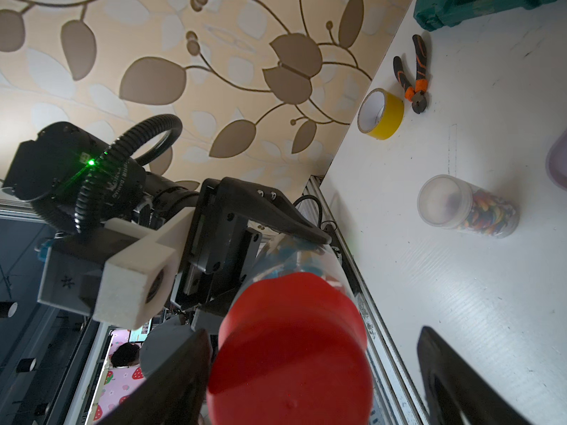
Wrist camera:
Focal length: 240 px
What's the camera's distance to pixel (x=436, y=40)? No need to be exact. -> approximately 41 centimeters
How far into the scene is pixel (x=506, y=354), counting from the camera? No need to be exact. -> approximately 26 centimeters
How far do you reckon pixel (x=93, y=36) is from pixel (x=148, y=67)? No need to be exact. -> approximately 10 centimeters
Which sits closer to the camera, pixel (x=148, y=67) or pixel (x=226, y=182), in this frame? -> pixel (x=226, y=182)
Depth of pixel (x=96, y=103) from the viewer? No need to be exact. -> approximately 60 centimeters
Judge whether pixel (x=355, y=405) lies more than 19 centimeters away from the camera. -> no
How far away does pixel (x=93, y=36) sit from the point where this was shot? No need to be exact. -> approximately 52 centimeters
